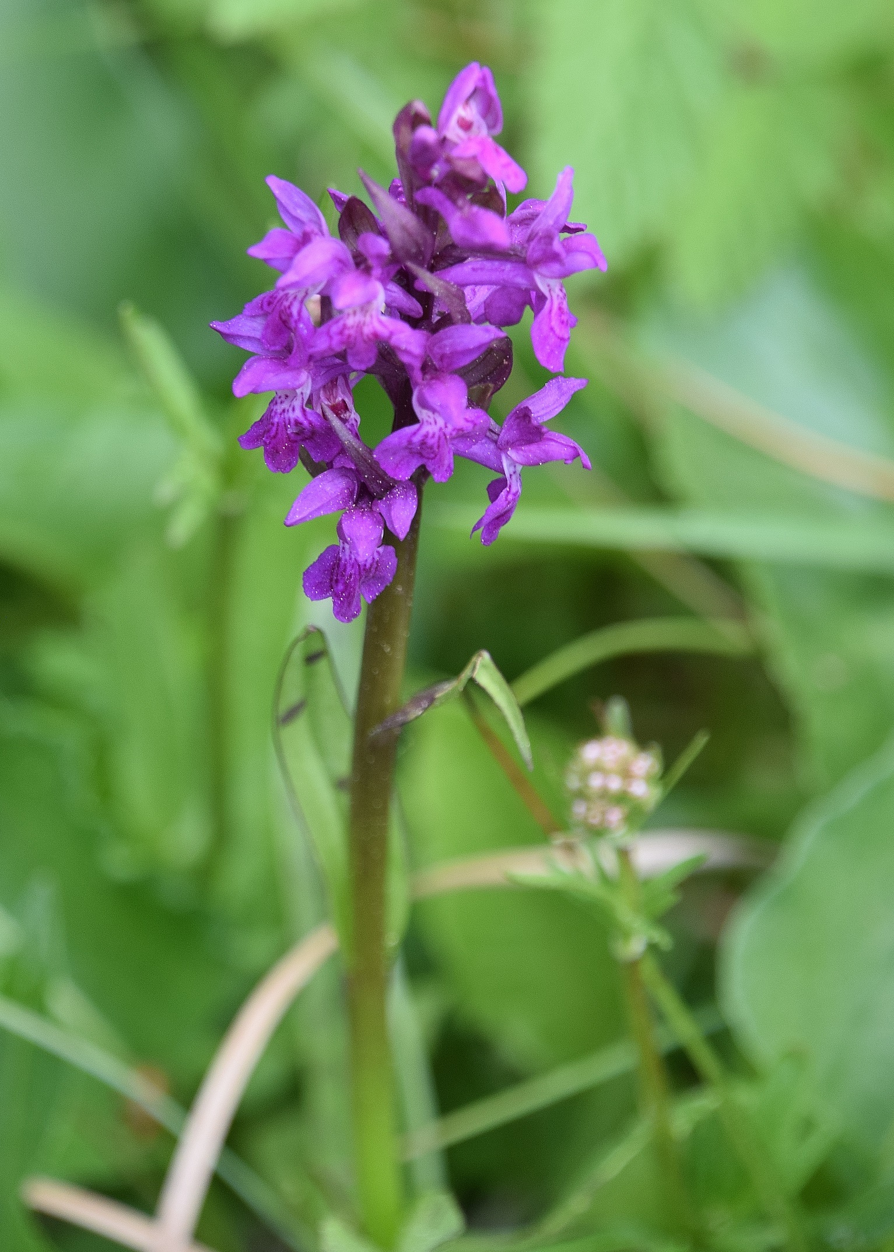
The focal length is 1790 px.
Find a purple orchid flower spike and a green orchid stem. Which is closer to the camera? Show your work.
Purple orchid flower spike: at (411, 332), depth ≈ 17.3 cm
Green orchid stem: at (373, 903), depth ≈ 21.2 cm
Comparison: 17.3 < 21.2
Answer: purple orchid flower spike
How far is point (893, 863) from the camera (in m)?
0.279
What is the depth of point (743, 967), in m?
0.279
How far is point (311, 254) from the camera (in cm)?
17.3
